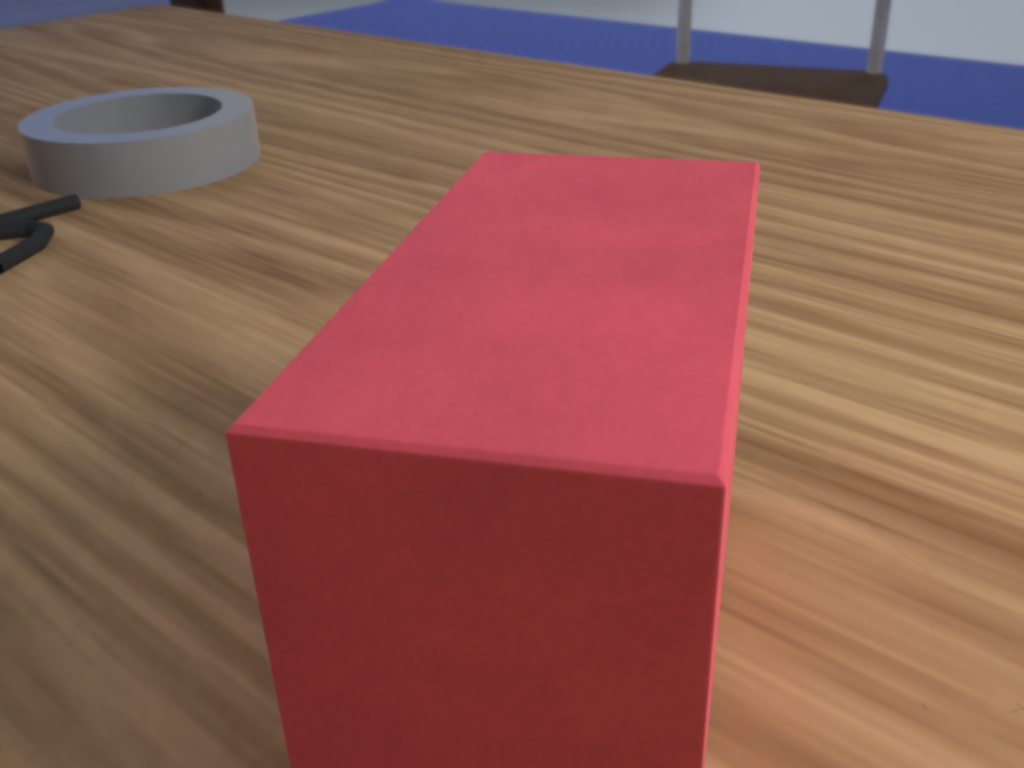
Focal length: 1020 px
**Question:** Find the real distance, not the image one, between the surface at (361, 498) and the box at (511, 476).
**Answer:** It comes to 0.7 in.

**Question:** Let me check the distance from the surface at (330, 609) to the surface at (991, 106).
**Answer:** The distance is about 153.6 in.

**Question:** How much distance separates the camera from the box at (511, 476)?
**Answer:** Somewhere near 4.2 in.

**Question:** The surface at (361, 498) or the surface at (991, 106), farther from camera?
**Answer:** The surface at (991, 106) is deeper.

